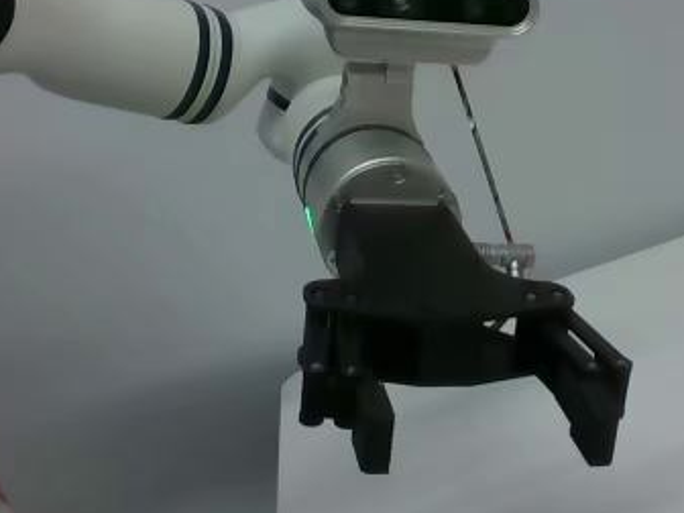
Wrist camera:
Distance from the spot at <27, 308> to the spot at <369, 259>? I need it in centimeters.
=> 47.2
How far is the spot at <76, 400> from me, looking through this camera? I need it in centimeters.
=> 90.3
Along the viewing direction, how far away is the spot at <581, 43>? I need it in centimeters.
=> 86.9
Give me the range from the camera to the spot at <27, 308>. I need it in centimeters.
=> 88.4
